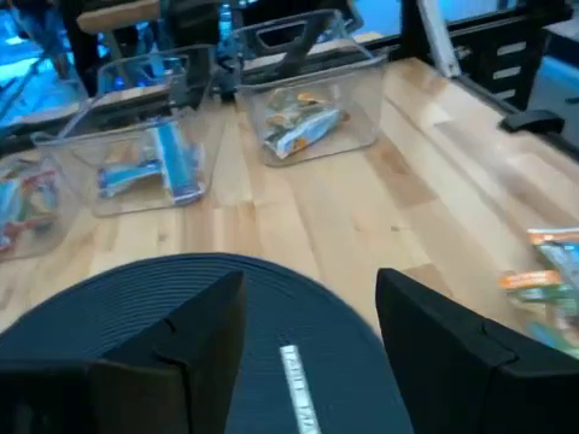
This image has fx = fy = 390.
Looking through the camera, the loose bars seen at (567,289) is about 262 millimetres away.
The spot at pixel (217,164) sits 500 millimetres from the camera.
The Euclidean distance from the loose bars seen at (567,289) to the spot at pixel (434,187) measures 160 millimetres.
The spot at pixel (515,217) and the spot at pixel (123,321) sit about 347 millimetres from each other.
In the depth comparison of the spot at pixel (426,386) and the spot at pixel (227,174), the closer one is the spot at pixel (426,386).
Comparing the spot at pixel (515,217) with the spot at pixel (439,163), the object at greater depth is the spot at pixel (439,163).
